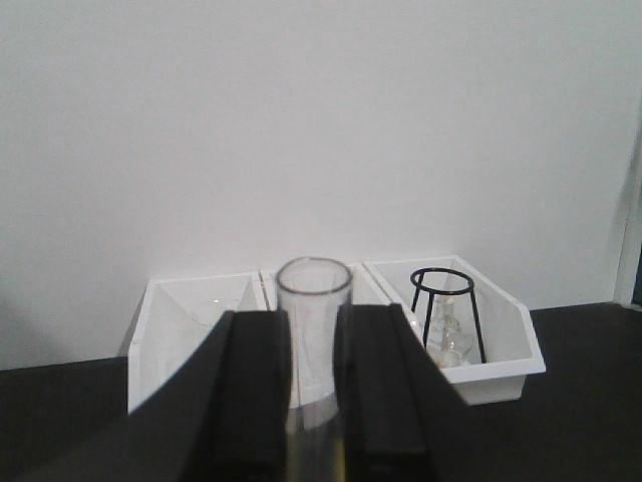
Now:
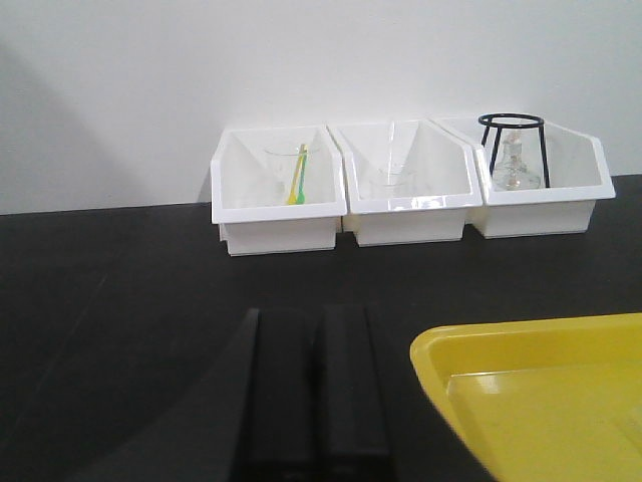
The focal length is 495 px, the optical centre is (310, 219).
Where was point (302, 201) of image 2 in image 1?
hidden
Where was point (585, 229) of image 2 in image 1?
[519, 396]
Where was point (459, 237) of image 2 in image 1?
hidden
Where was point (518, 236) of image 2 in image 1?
hidden
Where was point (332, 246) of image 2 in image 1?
hidden
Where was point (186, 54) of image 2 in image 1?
[108, 208]
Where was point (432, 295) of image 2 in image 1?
out of view
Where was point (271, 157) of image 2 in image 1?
[201, 307]
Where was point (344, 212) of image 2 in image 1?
hidden
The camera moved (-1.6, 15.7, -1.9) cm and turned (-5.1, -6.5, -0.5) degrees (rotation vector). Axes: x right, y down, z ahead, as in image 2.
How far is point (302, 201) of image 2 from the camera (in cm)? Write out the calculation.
Same point in image 1: hidden, so can't triangulate
Estimated depth ≈ 69.0 cm
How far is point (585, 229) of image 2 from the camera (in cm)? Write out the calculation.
Same point in image 1: (519, 396)
Lens distortion: small
With the camera's turn undone = (519, 396) rotated by (5.1, 6.5, 0.5) degrees = (580, 358)
Disparity in y = 358 - 229 = 129 px
Pixels from centre = 358 - 219 = 139 px
Depth = (focal length * move down - pixels from centre * move ahead) / disparity = (495 * 15.7 - 139 * (-1.9)) / 129 = (7771.5 - (-264.1)) / 129 = 8035.6 / 129 = 62.3 cm
